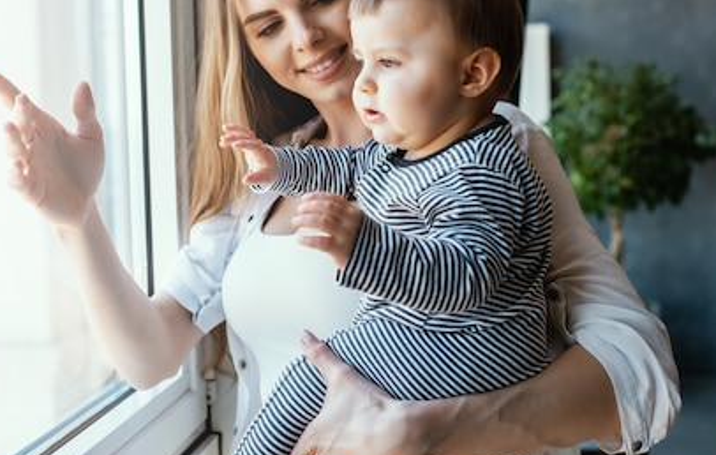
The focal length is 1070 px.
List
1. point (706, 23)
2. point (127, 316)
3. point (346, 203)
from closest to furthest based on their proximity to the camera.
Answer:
1. point (346, 203)
2. point (127, 316)
3. point (706, 23)

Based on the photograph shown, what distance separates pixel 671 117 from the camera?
211 inches

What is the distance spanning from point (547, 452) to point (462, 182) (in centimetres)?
41

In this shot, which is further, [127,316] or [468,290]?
[127,316]

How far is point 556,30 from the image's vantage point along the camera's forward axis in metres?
6.21

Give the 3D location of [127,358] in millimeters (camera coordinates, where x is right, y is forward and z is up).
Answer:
(-303, 1394, -173)

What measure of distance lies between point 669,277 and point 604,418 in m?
5.36

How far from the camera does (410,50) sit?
1.09 meters

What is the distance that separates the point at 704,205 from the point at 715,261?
0.33 metres

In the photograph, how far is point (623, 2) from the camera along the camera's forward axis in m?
6.18

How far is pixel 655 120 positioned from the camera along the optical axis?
17.5 ft

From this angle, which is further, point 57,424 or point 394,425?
point 57,424

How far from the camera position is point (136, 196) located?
1721mm

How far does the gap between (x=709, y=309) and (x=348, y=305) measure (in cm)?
540

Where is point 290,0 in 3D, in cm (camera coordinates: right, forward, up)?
(-9, 141, 30)

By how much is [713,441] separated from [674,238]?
1480 millimetres

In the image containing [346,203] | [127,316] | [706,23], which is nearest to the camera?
[346,203]

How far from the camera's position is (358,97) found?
1.13m

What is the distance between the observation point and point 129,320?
4.45 feet

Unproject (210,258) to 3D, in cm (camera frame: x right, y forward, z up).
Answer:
(-21, 151, -4)

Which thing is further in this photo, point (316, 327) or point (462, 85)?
point (316, 327)

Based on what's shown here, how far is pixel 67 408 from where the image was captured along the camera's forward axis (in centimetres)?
151

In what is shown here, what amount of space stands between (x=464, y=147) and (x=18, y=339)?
830mm
